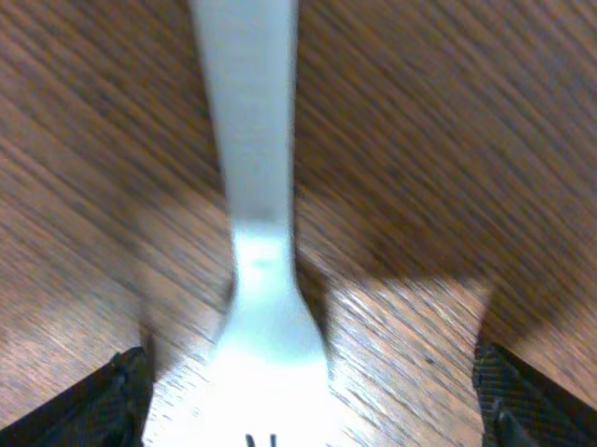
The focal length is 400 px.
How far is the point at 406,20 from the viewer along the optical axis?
78 millimetres

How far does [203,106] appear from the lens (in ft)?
0.272

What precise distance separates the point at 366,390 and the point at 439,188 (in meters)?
0.053

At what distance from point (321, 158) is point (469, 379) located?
66 millimetres

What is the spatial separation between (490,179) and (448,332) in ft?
0.122

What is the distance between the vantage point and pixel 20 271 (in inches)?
3.67

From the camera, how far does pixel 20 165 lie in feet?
0.285

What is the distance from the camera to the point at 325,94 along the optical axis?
8.2cm

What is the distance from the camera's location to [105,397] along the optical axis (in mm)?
74

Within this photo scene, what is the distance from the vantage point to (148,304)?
0.095m

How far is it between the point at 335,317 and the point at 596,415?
2.00 inches

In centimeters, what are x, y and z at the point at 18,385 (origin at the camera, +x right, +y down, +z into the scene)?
(-7.1, 4.1, 10.1)

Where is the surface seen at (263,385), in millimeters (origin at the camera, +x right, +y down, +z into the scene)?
(-8, 38, 93)

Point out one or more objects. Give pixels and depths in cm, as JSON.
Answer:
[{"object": "white plastic utensil", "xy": [249, 124], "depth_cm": 8.2}]

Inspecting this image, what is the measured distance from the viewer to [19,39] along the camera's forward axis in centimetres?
8.0
